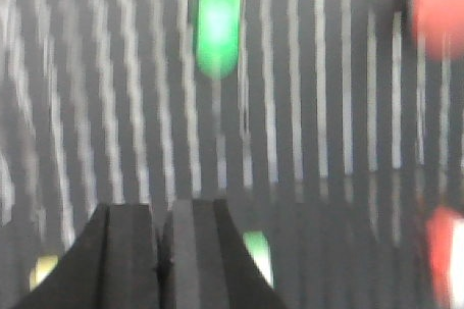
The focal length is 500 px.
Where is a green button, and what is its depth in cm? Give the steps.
Pixel: (219, 26)
Endpoints: (195, 27), (240, 27)
Size in pixels = 240 − 195 = 45 px
Actual size ≈ 2.4 cm
Distance from the camera = focal length × actual size ÷ size in pixels = 500 × 2.4 ÷ 45 = 26.7 cm
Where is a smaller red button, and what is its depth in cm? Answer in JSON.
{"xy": [446, 1], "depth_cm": 27.4}
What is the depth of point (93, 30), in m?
0.28
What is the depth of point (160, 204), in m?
0.30
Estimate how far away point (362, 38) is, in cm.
29.8
